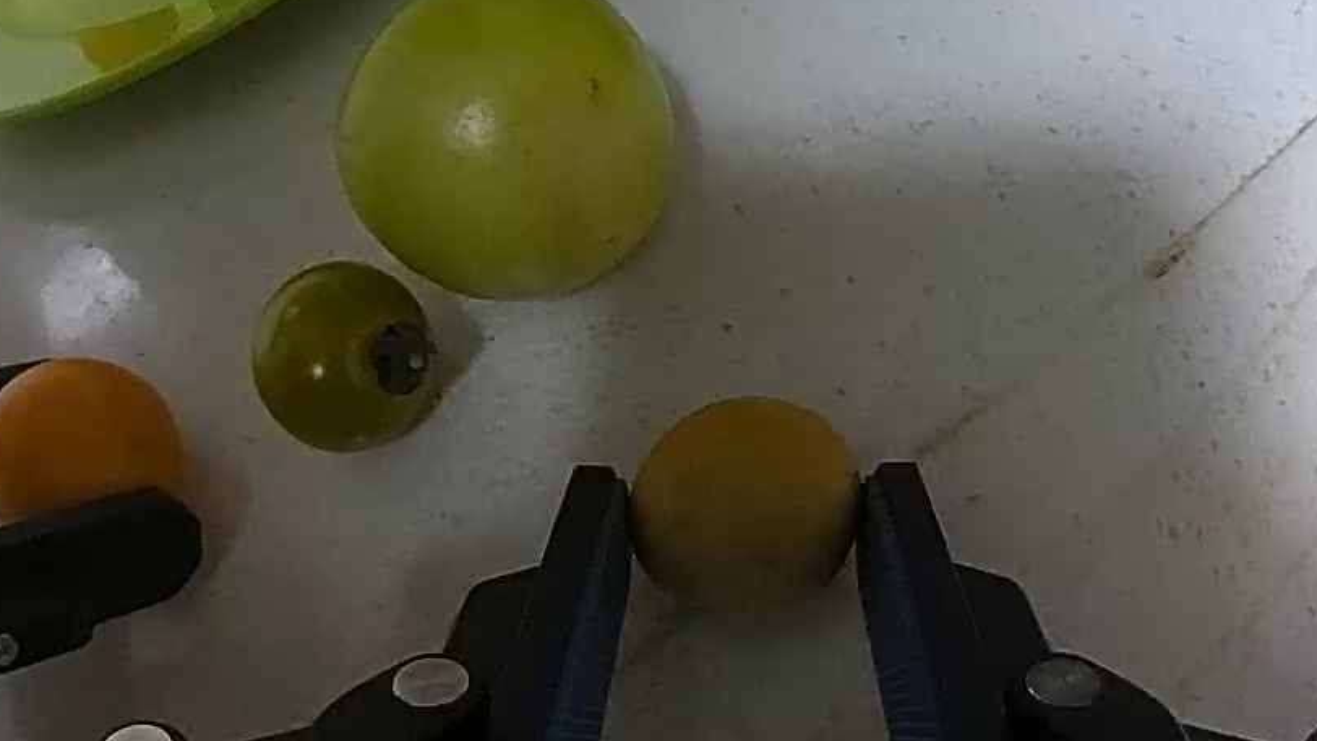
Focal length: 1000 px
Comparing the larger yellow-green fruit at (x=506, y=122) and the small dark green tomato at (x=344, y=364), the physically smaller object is the small dark green tomato.
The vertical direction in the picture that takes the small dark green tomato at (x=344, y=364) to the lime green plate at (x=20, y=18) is up.
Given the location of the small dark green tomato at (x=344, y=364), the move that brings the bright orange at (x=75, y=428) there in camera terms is 44 millimetres to the right, 11 millimetres up and 8 millimetres forward.
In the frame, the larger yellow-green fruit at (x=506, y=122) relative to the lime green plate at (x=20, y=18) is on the right.
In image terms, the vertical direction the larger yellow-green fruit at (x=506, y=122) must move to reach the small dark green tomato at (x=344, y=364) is down.
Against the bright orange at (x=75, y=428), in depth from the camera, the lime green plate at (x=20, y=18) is farther.
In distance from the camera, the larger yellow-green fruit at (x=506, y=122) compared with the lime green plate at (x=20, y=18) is closer.
